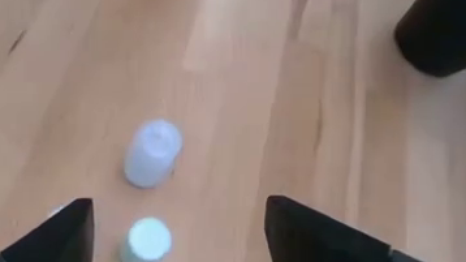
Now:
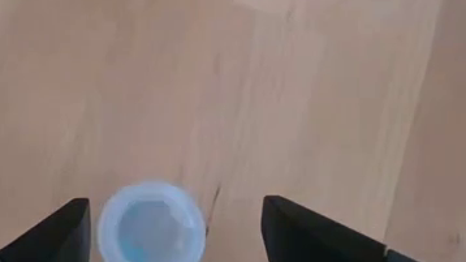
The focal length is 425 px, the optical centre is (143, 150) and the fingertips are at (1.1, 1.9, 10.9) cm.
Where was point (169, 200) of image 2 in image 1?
[163, 134]
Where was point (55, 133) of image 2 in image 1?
[96, 118]
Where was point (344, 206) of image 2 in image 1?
[241, 159]
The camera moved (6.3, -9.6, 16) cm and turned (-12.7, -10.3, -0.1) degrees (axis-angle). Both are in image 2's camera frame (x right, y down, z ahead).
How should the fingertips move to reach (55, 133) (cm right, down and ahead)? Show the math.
Match in image 1: (96, 118)
Lens distortion: small
With the camera's turn undone = (96, 118) rotated by (12.7, 10.3, 0.1) degrees = (173, 20)
Parallax in x = 173 − 55 = 118 px
Pixels from centre = 173 − 143 = 30 px
Depth = (focal length × move right − pixels from centre × move ahead) ÷ parallax = (425 × 6.3 − 30 × 16) ÷ 118 = (2677.5 − 480) ÷ 118 = 2197.5 ÷ 118 = 18.6 cm
Right of the camera = (x − centre x) × depth ÷ focal length = (55 − 143) × 18.6 ÷ 425 = -3.9 cm
Down from the camera = (y − centre y) × depth ÷ focal length = (133 − 150) × 18.6 ÷ 425 = -0.7 cm
Offset = (right, down, depth) − fingertips = (-3.9, -0.7, 18.6) − (1.1, 1.9, 10.9) = (-5.0, -2.6, 7.7) cm
If I closed now, would that point be between the fingertips? no
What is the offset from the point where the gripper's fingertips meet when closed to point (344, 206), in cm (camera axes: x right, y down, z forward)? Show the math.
Match in image 1: (241, 159)
Lens distortion: small
With the camera's turn undone = (241, 159) rotated by (12.7, 10.3, 0.1) degrees = (329, 61)
Parallax in y = 61 − 206 = -145 px
Pixels from centre = 61 − 150 = -89 px
Depth = (focal length × move down − pixels from centre × move ahead) ÷ parallax = (425 × (-9.6) − (-89) × 16) ÷ (-145) = (-4080 − (-1424)) ÷ (-145) = -2656 ÷ (-145) = 18.3 cm
Right of the camera = (x − centre x) × depth ÷ focal length = (344 − 143) × 18.3 ÷ 425 = 8.7 cm
Down from the camera = (y − centre y) × depth ÷ focal length = (206 − 150) × 18.3 ÷ 425 = 2.4 cm
Offset = (right, down, depth) − fingertips = (8.7, 2.4, 18.3) − (1.1, 1.9, 10.9) = (7.6, 0.5, 7.4) cm
If I closed now, would that point be between the fingertips? no
